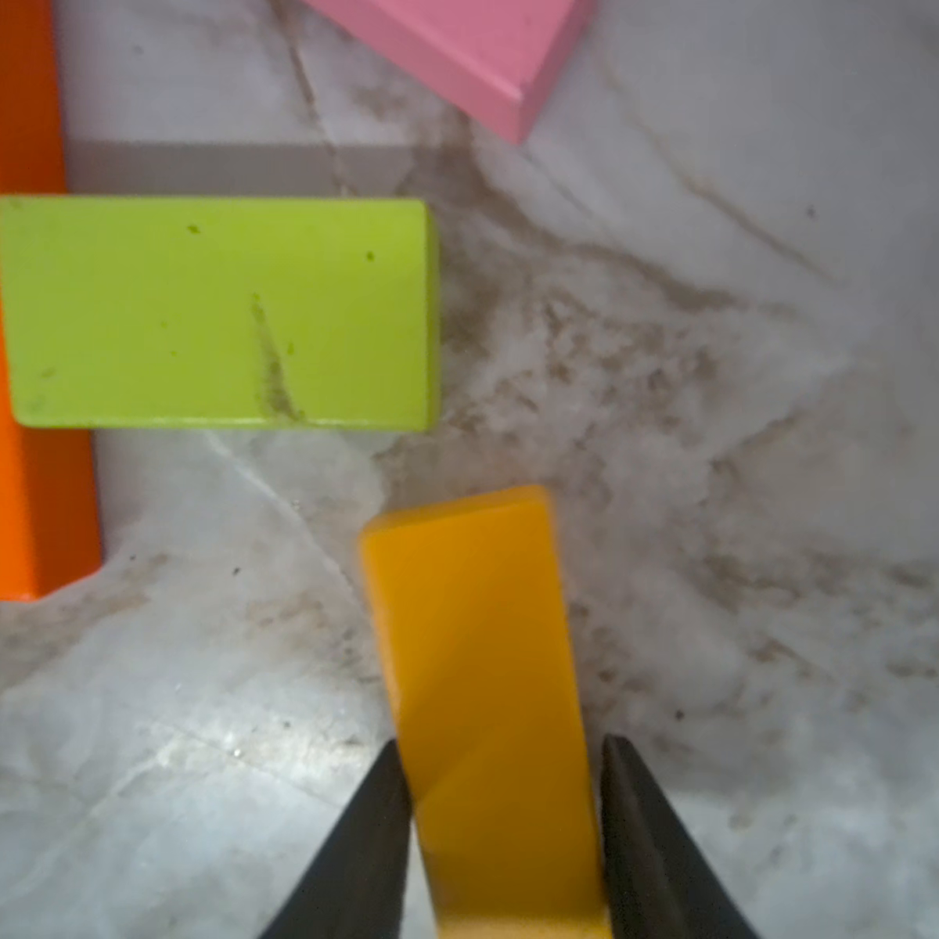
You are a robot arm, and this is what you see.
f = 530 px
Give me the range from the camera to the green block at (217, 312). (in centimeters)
7.5 centimeters
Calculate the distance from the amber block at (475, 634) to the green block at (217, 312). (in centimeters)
5.7 centimeters
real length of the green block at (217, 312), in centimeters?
6.1 centimeters
